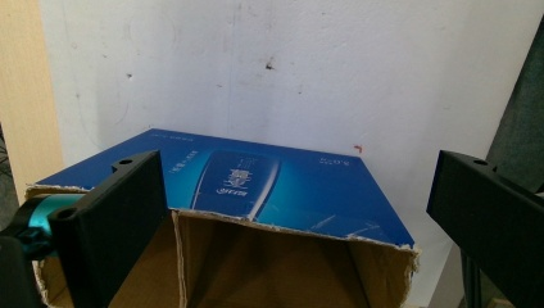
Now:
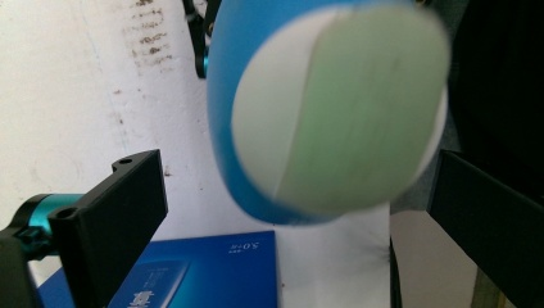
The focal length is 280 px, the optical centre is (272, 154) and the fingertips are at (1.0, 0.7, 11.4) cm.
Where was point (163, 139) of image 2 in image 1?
[278, 25]
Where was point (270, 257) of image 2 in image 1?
[361, 175]
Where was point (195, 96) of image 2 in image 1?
out of view
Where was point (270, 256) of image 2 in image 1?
[361, 174]
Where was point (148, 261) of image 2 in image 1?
[233, 150]
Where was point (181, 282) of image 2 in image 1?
[279, 172]
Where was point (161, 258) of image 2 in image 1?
[247, 151]
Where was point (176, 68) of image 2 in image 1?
out of view
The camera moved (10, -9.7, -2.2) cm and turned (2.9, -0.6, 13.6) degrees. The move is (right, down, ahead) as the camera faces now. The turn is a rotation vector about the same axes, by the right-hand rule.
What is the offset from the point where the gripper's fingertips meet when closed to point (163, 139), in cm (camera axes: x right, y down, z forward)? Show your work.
Same point in image 1: (278, 25)
Lens distortion: small
With the camera's turn undone = (278, 25) rotated by (-2.9, 0.6, -13.6) degrees = (253, 44)
Disparity in y = 44 - 139 = -95 px
Pixels from centre = 44 - 154 = -110 px
Depth = (focal length * move down - pixels from centre * move ahead) / disparity = (280 * (-9.7) - (-110) * (-2.2)) / (-95) = (-2716 - 242) / (-95) = -2958 / (-95) = 31.1 cm
Right of the camera = (x - centre x) * depth / focal length = (163 - 272) * 31.1 / 280 = -12.1 cm
Down from the camera = (y - centre y) * depth / focal length = (139 - 154) * 31.1 / 280 = -1.7 cm
From the fingertips = (right, down, depth) - fingertips = (-12.1, -1.7, 31.1) - (1.0, 0.7, 11.4) = (-13.1, -2.4, 19.7) cm
Between the fingers? no
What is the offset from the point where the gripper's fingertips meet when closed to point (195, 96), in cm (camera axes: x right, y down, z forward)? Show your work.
Same point in image 1: out of view, so can't triangulate
Estimated depth ≈ 29.5 cm
Right of the camera = (x - centre x) * depth / focal length = (195 - 272) * 29.5 / 280 = -8.1 cm
Down from the camera = (y - centre y) * depth / focal length = (96 - 154) * 29.5 / 280 = -6.1 cm
From the fingertips = (right, down, depth) - fingertips = (-8.1, -6.1, 29.5) - (1.0, 0.7, 11.4) = (-9.1, -6.8, 18.1) cm
Between the fingers? no
